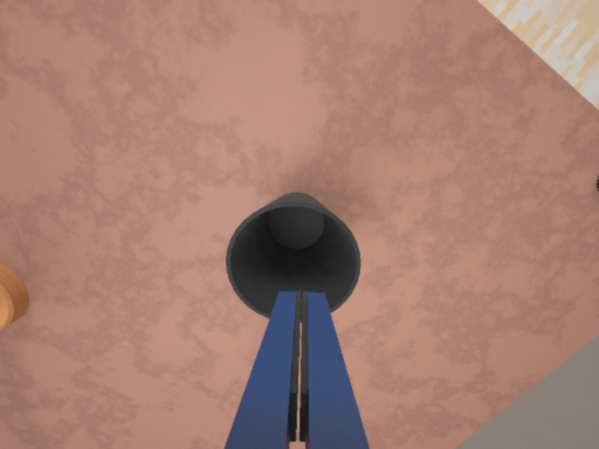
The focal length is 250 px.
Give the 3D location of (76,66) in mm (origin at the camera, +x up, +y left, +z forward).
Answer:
(141, 198, 224)

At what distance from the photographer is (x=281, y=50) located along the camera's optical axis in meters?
0.218

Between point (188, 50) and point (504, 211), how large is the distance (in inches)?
13.38

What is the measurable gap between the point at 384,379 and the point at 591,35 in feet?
3.882

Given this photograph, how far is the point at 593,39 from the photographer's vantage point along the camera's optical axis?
769 millimetres

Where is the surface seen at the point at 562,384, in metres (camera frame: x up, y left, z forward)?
(-0.255, -0.419, 0.402)

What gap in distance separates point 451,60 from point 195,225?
0.938 feet

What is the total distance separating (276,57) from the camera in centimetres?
22.0

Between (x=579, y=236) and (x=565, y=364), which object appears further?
(x=565, y=364)

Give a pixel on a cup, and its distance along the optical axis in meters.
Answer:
[293,254], 0.261 meters

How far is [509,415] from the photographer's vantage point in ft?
1.435

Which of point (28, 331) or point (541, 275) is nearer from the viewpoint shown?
point (541, 275)

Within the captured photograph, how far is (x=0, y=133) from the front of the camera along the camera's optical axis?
0.242m

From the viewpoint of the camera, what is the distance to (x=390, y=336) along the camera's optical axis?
310 millimetres

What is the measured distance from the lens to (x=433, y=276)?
284mm

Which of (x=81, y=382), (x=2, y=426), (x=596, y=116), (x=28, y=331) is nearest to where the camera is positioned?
(x=596, y=116)

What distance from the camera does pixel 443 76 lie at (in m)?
0.223

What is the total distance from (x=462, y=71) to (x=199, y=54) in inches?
9.11
